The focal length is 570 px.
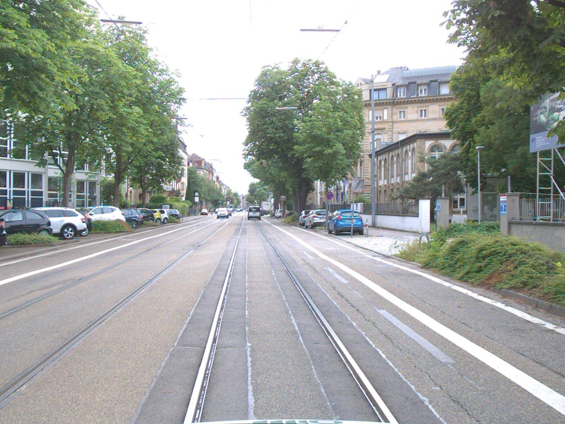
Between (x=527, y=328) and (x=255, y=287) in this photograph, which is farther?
(x=255, y=287)

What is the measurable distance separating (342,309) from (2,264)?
1106 centimetres

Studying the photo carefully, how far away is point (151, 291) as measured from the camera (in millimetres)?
10388

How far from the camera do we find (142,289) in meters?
10.6

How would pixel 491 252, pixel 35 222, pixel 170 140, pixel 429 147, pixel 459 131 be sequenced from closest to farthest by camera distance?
pixel 491 252 → pixel 35 222 → pixel 459 131 → pixel 429 147 → pixel 170 140

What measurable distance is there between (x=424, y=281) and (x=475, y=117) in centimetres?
3087

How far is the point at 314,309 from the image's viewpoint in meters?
8.78

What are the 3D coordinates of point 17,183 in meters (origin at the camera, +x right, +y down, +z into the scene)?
(-22.90, -2.32, 48.62)

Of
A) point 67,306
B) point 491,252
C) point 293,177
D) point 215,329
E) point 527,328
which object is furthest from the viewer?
point 293,177

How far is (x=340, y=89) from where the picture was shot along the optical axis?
59.4 metres

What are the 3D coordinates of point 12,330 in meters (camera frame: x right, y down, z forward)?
(-3.38, 1.41, 7.06)

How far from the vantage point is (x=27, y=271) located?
13694 mm

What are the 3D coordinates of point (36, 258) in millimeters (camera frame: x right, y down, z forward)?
(-7521, 1363, 17243)

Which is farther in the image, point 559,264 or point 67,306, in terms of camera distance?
point 559,264

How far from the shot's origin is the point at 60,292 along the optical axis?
10420 millimetres

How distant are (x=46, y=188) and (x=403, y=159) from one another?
3419 cm

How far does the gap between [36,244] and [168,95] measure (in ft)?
90.1

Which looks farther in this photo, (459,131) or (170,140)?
(170,140)

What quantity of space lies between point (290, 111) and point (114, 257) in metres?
37.4

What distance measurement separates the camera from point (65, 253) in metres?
19.0

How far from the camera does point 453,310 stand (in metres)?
8.93

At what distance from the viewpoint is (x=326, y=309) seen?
8.69 m

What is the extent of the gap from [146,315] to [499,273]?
7.74 metres
